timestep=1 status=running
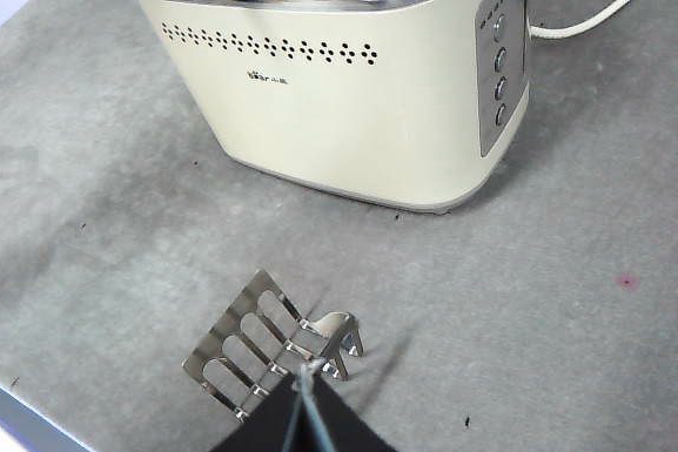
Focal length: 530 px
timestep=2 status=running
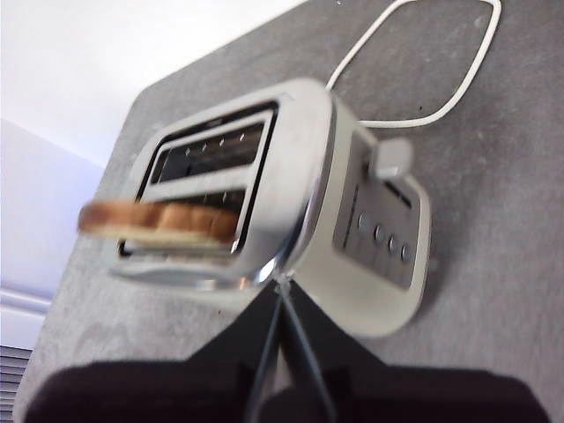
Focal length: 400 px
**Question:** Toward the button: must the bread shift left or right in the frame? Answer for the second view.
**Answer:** right

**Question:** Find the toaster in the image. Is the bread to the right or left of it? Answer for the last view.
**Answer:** left

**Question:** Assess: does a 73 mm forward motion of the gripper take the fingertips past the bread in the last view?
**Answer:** no

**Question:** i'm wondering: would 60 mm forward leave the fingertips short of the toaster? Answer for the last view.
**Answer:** yes

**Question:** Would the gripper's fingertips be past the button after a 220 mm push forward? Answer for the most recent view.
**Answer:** yes

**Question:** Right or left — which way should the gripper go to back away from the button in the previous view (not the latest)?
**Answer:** left

